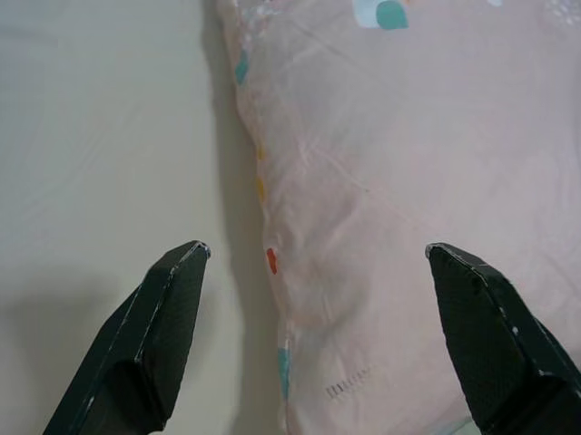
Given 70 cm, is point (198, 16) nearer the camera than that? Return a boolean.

true

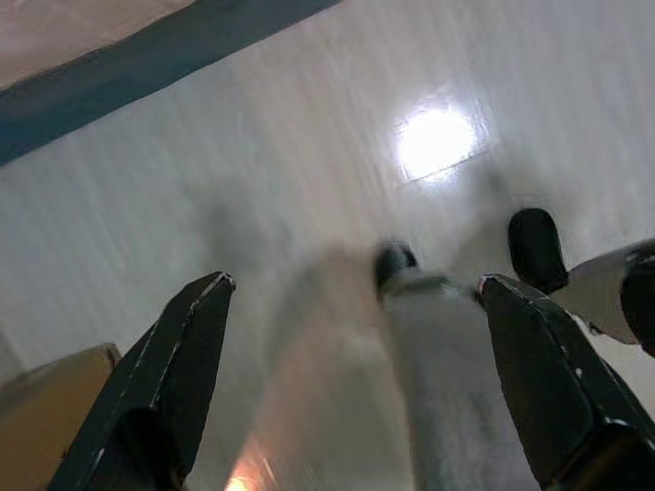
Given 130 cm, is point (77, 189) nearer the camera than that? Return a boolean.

true

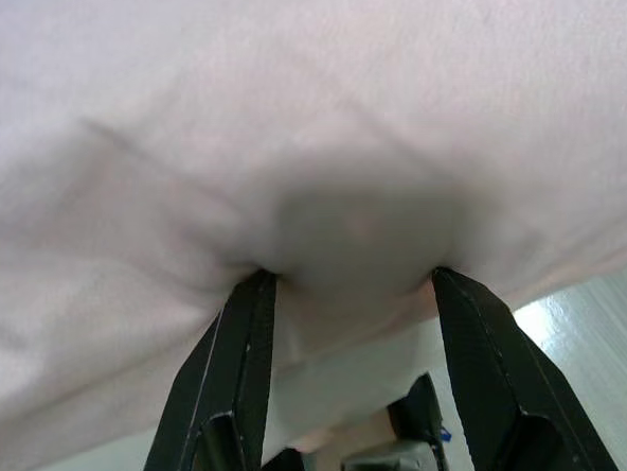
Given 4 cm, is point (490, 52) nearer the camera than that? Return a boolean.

false

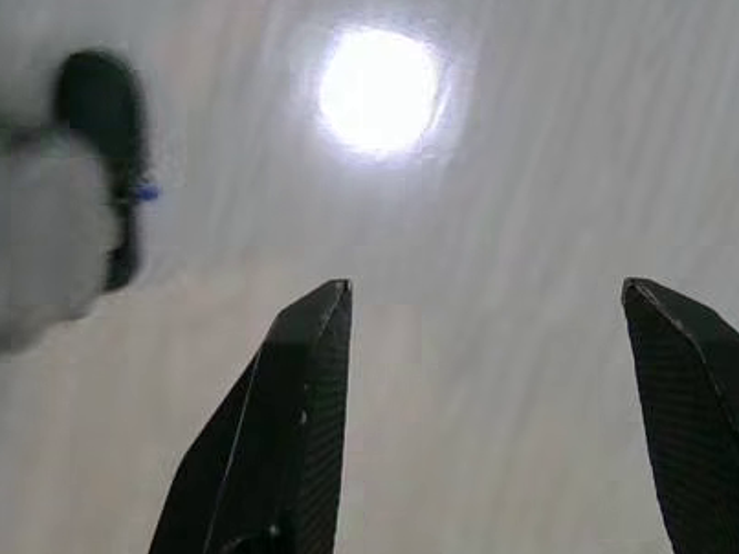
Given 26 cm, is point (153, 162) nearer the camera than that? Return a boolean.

false

